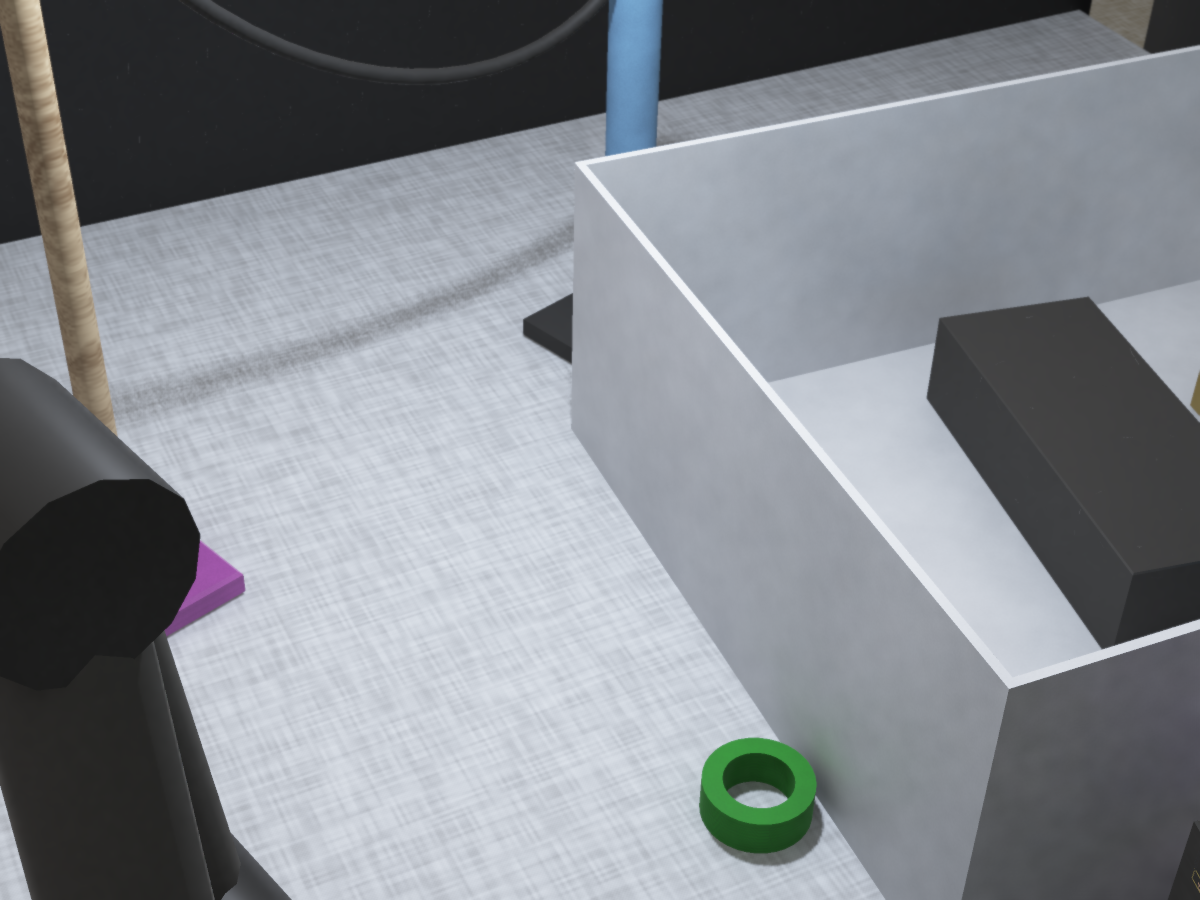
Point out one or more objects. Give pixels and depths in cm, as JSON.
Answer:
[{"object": "box", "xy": [1080, 457], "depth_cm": 91.6}]

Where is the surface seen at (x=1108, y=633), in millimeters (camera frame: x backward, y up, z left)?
(-879, -89, -246)

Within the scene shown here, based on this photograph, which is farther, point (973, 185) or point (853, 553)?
point (973, 185)

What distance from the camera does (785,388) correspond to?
1055 mm

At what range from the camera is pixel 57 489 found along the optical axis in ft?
1.48

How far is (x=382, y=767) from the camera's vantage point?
2.700ft

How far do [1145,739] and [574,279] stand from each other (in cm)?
40.5

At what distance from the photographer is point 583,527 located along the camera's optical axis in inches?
37.72

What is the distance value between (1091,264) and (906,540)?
266 mm

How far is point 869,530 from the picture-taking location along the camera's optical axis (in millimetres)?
705

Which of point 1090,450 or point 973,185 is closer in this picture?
point 1090,450

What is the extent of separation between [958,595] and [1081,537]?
0.225 feet

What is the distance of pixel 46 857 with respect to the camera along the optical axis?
0.50 metres

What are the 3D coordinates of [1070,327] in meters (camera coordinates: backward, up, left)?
(-1.009, 0.068, -0.262)

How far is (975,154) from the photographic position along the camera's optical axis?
40.14 inches

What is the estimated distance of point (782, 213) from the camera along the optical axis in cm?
98.9

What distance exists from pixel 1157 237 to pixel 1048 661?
0.36m

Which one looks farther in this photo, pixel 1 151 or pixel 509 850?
pixel 1 151
